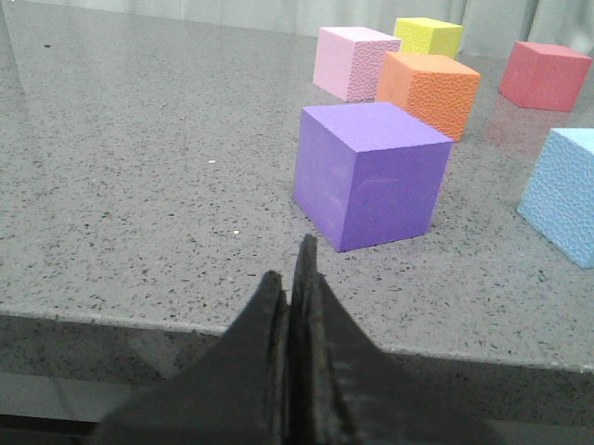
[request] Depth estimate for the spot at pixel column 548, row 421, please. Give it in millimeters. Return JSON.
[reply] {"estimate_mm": 201}
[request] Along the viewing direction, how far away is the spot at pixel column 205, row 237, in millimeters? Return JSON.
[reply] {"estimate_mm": 238}
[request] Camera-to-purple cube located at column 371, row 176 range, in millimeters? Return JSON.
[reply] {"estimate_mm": 221}
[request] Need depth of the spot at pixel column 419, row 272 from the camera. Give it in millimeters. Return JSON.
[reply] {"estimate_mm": 232}
